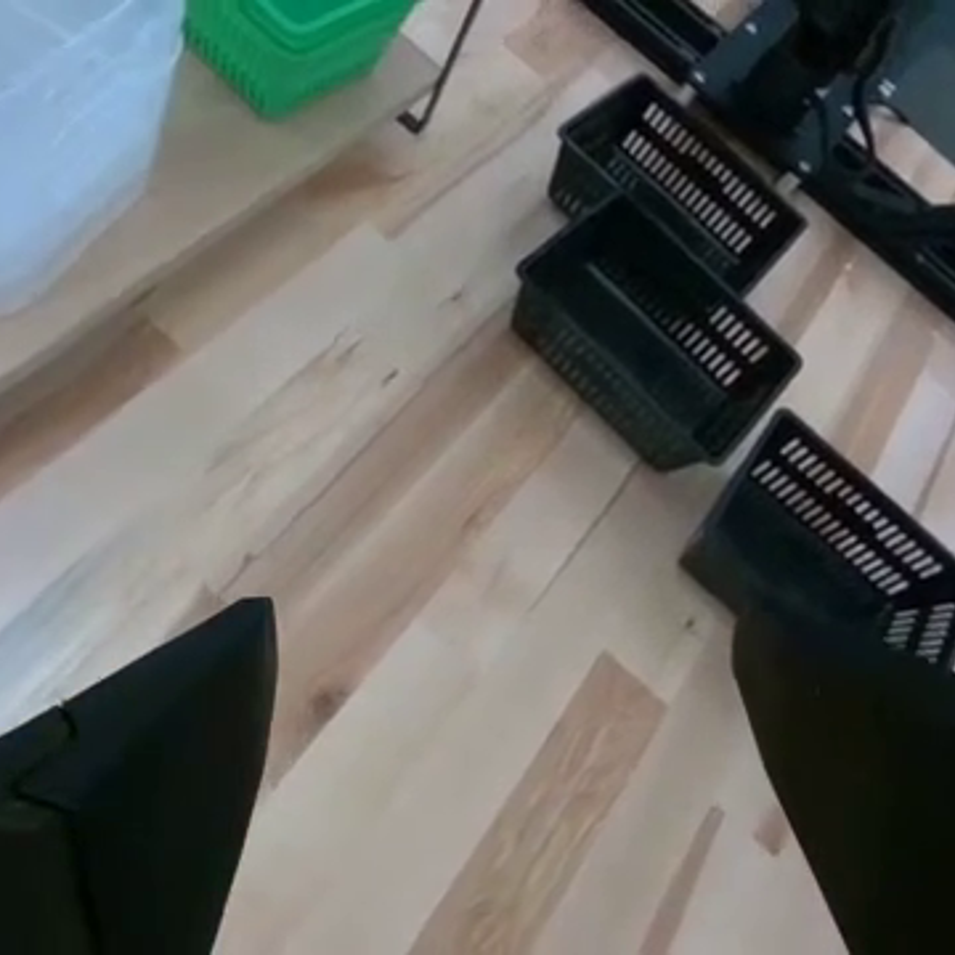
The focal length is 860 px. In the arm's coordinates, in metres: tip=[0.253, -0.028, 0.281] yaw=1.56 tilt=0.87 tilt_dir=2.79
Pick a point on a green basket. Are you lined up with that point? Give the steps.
Green basket: pixel (287, 49)
Spot straight below the gripper: (192, 822)
Gap right in the image ≈ -0.011 m (measured parallel to the ground, though from here the point appears right of the landing spot)
Gap up in the image ≈ 0.343 m
Image right, in the arm's axes = (cos(yaw), sin(yaw)) = (cos(1.56), sin(1.56)) = (0.011, 1.000)
Image up, in the arm's axes = (-sin(yaw), cos(yaw)) = (-1.000, 0.011)
Move = gap right * image right + gap up * image up = -0.011 * (0.011, 1.000) + 0.343 * (-1.000, 0.011) = (-0.343, -0.007) m
New position = tip + move = (0.253, -0.028) + (-0.343, -0.007) = (-0.090, -0.035) m
Distance to move = sqrt((-0.343)^2 + (-0.007)^2) = 0.343 m
Lined up (within 0.02 m)? 0.343 >= 0.02, so no
